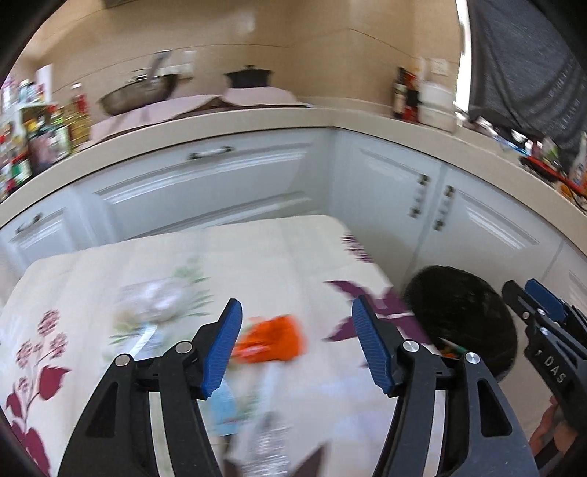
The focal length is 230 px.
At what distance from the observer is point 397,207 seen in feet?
1.915

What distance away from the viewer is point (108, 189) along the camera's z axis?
1.345ft

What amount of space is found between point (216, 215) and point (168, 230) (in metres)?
0.150

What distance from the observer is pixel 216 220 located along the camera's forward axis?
642 mm

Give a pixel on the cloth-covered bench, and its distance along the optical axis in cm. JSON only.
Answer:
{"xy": [256, 253], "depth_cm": 31.3}

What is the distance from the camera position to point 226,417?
0.446 feet

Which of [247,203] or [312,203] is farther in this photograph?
[312,203]

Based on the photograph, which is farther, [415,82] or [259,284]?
[415,82]

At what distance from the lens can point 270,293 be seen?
0.255 meters

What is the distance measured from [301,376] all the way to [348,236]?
0.765ft

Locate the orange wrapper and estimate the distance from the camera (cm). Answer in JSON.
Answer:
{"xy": [271, 339], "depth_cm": 17.5}

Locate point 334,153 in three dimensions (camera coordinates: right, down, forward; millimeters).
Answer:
(131, -324, 733)

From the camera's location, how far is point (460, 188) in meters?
0.401

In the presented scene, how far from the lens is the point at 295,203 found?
77.4cm

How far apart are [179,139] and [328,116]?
45.1 centimetres

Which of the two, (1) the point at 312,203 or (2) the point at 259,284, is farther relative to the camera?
(1) the point at 312,203

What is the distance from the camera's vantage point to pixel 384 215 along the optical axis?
63.6cm

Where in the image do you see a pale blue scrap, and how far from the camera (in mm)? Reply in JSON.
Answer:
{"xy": [223, 407], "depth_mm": 141}

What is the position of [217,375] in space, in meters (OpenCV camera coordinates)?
(-0.030, 0.049, 0.072)

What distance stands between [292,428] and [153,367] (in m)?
0.133
